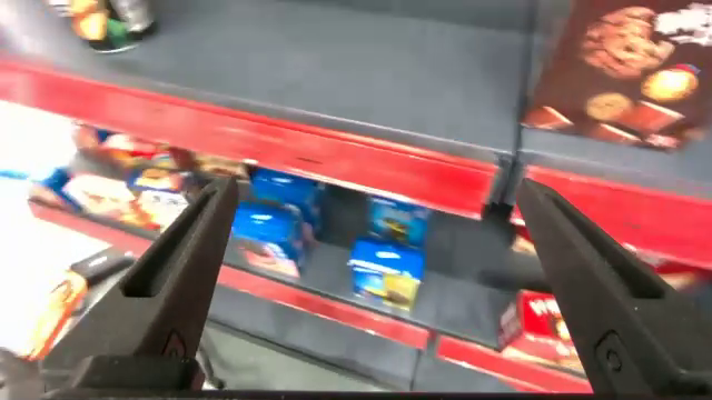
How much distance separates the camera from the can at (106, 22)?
About 30.1cm from the camera.
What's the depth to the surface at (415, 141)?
I'd estimate 26.2cm.
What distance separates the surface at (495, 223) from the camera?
The camera is 68.7cm from the surface at (495, 223).
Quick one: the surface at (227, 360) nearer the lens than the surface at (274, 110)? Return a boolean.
False
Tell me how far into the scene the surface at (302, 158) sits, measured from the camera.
The camera is 28.3cm from the surface at (302, 158).
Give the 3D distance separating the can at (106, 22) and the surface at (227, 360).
Looks like 95.4cm.
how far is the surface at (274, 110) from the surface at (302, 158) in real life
Approximately 4.1cm.
